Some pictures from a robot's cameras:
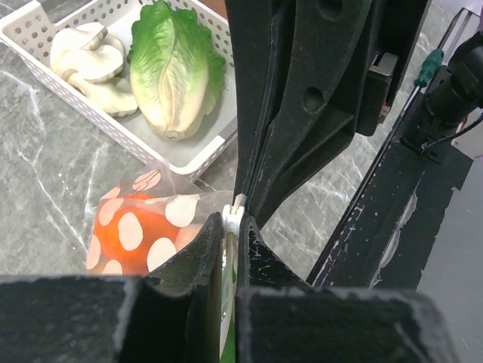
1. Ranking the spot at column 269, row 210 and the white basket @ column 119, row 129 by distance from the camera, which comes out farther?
the white basket @ column 119, row 129
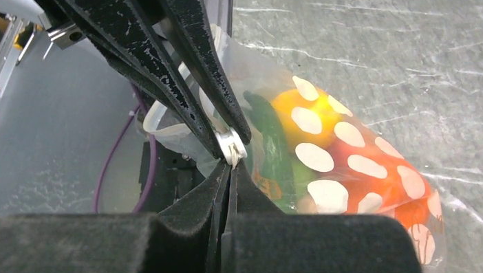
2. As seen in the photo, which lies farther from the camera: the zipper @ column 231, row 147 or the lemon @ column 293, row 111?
the lemon
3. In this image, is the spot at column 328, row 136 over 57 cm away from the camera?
no
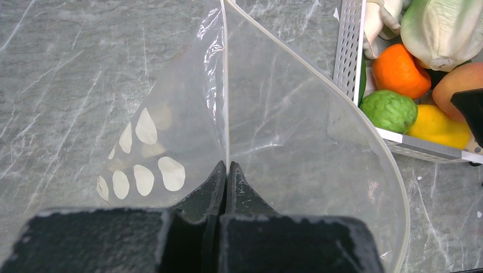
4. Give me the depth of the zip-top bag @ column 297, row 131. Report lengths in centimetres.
approximately 35.8 cm
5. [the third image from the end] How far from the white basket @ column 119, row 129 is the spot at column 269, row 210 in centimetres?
approximately 24.9 cm
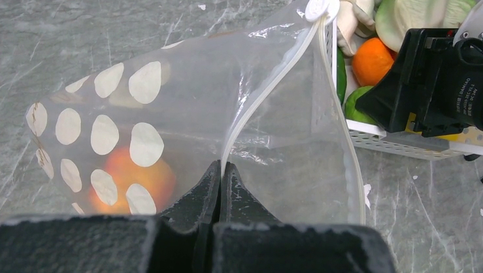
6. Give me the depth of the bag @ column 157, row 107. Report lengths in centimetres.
approximately 18.8 cm
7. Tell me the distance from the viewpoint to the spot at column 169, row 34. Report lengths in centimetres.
approximately 40.2 cm
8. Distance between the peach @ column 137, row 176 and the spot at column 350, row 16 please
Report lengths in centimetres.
approximately 37.0 cm
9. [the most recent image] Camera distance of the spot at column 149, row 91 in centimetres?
approximately 19.0 cm
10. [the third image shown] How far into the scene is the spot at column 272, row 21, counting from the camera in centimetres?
approximately 39.4 cm
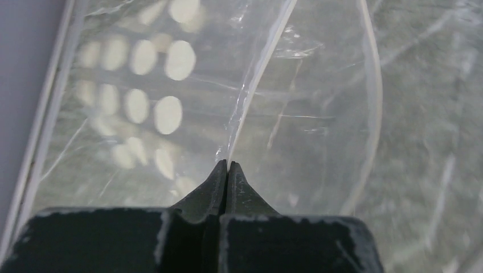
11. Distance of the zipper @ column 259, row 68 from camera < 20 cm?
no
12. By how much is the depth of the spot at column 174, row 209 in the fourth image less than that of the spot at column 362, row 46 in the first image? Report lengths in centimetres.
2.7 cm
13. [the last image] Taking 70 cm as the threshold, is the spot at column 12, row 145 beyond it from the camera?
no
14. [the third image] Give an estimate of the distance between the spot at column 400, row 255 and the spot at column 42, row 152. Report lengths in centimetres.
approximately 49.0 cm
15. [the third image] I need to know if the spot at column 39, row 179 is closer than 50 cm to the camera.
yes
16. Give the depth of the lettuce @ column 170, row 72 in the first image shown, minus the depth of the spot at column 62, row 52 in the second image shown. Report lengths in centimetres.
-24.3 cm
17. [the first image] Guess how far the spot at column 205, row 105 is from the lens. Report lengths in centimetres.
approximately 41.0 cm
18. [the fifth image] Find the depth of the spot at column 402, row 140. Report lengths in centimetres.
approximately 26.2 cm
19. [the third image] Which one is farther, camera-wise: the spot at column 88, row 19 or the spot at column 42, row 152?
the spot at column 88, row 19
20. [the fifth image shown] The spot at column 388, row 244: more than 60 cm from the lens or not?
no
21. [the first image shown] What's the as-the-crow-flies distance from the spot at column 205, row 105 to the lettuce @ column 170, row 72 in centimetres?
approximately 5.8 cm
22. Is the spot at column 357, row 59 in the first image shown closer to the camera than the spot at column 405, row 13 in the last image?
yes
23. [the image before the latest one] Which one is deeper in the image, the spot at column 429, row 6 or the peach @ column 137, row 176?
the spot at column 429, row 6
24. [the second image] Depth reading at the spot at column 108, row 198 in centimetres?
approximately 44.1 cm
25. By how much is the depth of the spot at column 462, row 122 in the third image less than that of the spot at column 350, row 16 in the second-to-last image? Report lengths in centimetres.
9.3 cm
